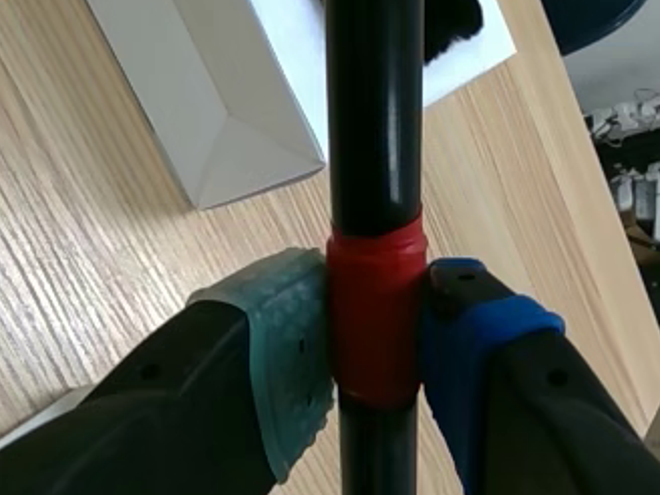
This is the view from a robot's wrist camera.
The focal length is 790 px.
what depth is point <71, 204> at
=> 29.6 cm
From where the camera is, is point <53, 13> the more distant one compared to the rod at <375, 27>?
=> yes
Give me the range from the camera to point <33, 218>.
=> 28.6 cm
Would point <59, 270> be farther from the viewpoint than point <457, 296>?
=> yes
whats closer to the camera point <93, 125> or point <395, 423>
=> point <395, 423>
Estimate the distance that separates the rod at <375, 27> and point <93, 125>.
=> 23.0 cm
